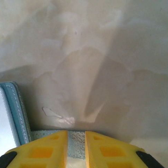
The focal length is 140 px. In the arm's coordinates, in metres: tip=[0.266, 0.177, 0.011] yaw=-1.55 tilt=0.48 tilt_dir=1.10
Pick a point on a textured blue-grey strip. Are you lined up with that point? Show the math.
Textured blue-grey strip: at (77, 138)
Going straight down, the gripper lands at: (80, 134)
Gap right in the image ~ -0.002 m
Gap up in the image ~ -0.004 m
Image right, in the arm's axes = (cos(yaw), sin(yaw)) = (cos(-1.55), sin(-1.55)) = (0.021, -1.000)
Image up, in the arm's axes = (-sin(yaw), cos(yaw)) = (1.000, 0.021)
Move = gap right * image right + gap up * image up = -0.002 * (0.021, -1.000) + (-0.004) * (1.000, 0.021) = (-0.004, 0.002) m
Target = tip + move = (0.266, 0.177) + (-0.004, 0.002) = (0.262, 0.179) m
Length of the move = sqrt((-0.004)**2 + 0.002**2) = 0.004 m
Lined up (within 0.02 m)? 0.004 < 0.02, so yes
